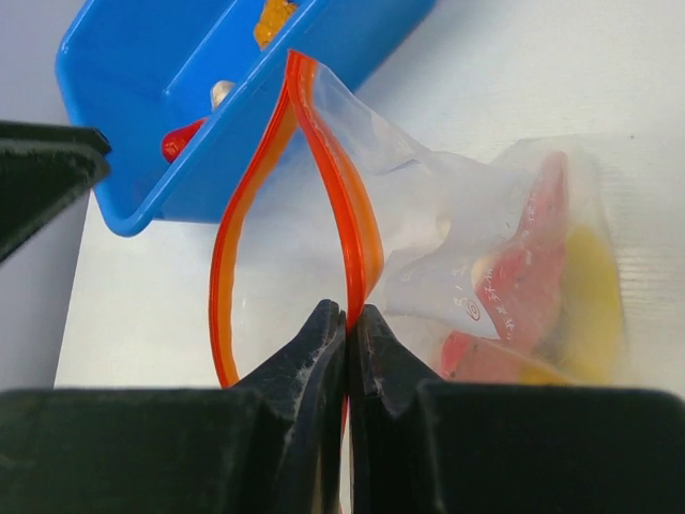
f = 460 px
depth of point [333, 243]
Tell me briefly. The camera depth at point [333, 243] is 43.8 centimetres.
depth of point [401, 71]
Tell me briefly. The camera depth at point [401, 71] is 43.1 centimetres.
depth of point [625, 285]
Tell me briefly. The camera depth at point [625, 285] is 30.6 centimetres.
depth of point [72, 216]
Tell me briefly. The camera depth at point [72, 216] is 70.6 centimetres.
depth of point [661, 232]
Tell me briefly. The camera depth at point [661, 232] is 29.9 centimetres.
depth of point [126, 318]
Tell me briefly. The camera depth at point [126, 318] is 60.2 centimetres.
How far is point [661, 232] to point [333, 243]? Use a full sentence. The vector from point [661, 232] to point [333, 243] has a length of 26.1 centimetres.
